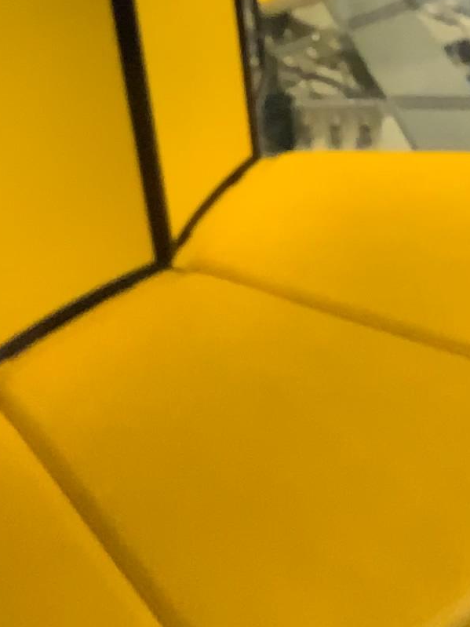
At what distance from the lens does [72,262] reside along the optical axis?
1.49 metres

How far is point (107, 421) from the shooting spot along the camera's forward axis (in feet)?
4.40

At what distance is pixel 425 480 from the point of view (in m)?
1.22

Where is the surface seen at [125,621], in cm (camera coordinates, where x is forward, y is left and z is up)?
(113, 9, -26)

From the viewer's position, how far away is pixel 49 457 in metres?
1.30

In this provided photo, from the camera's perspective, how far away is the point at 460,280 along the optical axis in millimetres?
1464

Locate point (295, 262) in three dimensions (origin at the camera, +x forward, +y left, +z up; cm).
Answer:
(154, -7, 6)

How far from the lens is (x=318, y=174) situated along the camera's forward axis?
1694mm

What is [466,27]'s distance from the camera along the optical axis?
2216mm

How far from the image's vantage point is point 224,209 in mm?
1658

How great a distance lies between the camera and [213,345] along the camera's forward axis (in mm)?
1428
